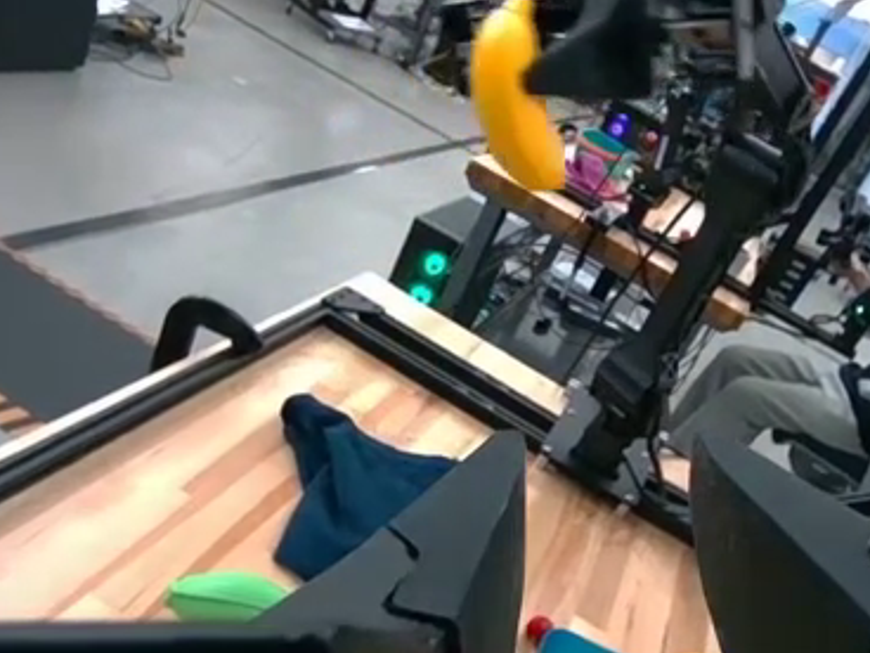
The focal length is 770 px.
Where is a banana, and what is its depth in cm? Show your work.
Location: (511, 91)
Edge pixels: (495, 10), (532, 191)
Size in pixels = √((532 − 495)² + (191 − 10)²) = 185 px
Real size ≈ 8.8 cm
Distance from the camera = focal length × real size ÷ size in pixels = 770 × 8.8 ÷ 185 = 36.6 cm
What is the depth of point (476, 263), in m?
2.43
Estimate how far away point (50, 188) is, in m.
2.54
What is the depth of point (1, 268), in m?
2.10
